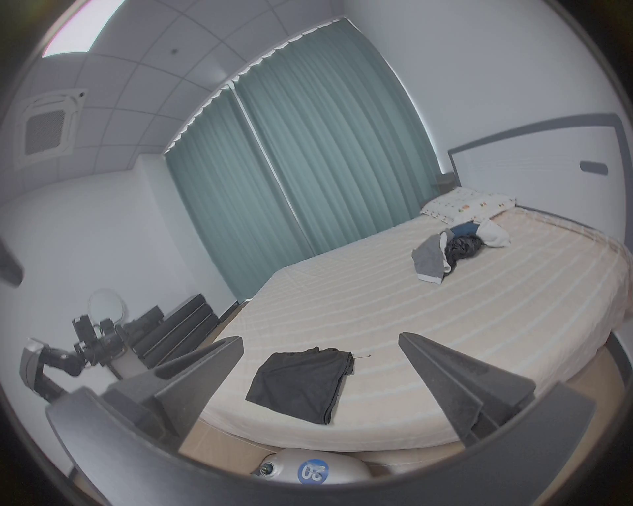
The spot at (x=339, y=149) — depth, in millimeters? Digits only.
1611
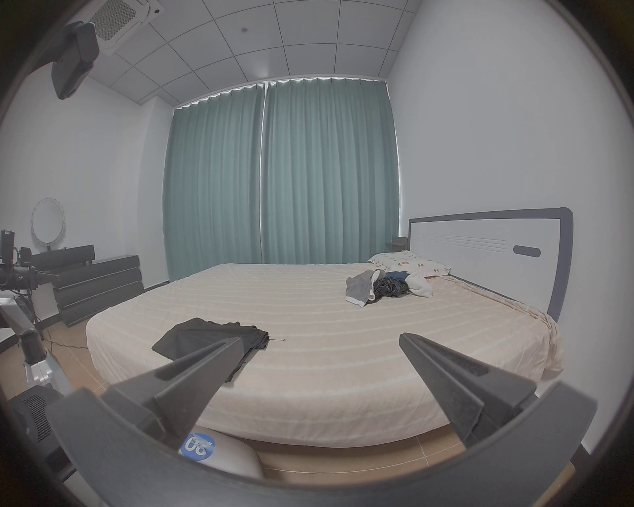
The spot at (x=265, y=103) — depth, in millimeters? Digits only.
1767
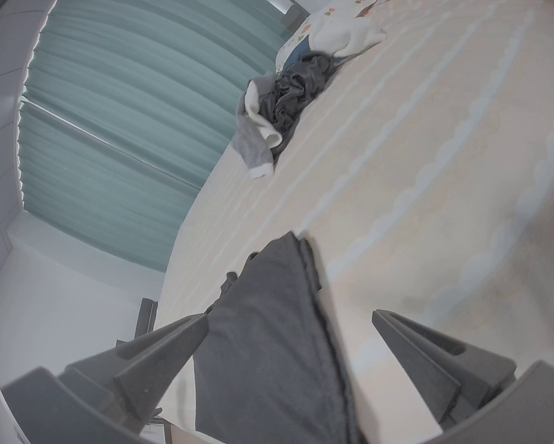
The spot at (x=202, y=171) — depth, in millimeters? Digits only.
1671
